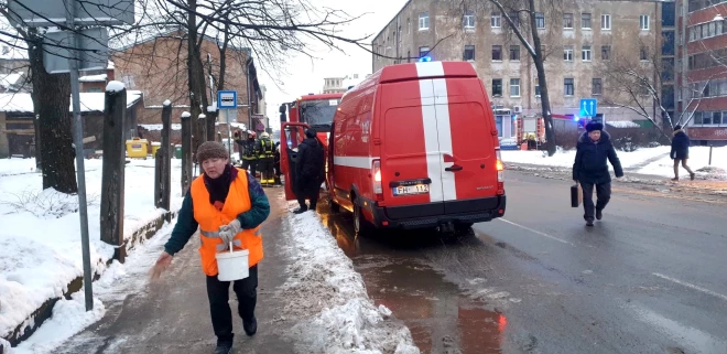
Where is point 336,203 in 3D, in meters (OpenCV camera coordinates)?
(-0.57, 0.56, 13.05)

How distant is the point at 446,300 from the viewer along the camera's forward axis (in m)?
6.01

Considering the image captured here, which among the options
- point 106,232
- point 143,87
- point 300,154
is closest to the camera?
point 106,232

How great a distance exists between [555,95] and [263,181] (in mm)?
43032

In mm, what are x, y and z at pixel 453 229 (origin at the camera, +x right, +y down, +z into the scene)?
(1423, 838, 9820)

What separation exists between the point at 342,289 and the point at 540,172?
67.5ft

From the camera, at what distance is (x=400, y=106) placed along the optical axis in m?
8.41

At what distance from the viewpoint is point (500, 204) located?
8633mm

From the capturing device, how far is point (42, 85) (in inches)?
395

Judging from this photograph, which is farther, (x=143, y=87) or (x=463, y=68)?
(x=143, y=87)

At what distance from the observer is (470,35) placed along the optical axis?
55969 millimetres

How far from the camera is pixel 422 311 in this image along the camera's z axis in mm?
5676

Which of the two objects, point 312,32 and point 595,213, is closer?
point 312,32

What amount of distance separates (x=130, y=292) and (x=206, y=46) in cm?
3296

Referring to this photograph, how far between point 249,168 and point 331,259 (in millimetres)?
14876

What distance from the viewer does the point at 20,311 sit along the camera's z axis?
4938 mm

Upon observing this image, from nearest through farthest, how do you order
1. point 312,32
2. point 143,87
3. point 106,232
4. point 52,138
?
point 312,32 → point 106,232 → point 52,138 → point 143,87

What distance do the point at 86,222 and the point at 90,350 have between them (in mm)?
1359

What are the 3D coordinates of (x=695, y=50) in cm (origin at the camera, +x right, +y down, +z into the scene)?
(3210, -1225, 5991)

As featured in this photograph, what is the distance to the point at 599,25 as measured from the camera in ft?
190

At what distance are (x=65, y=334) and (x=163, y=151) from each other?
659 centimetres

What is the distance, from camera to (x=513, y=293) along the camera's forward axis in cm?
613

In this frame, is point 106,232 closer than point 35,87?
Yes
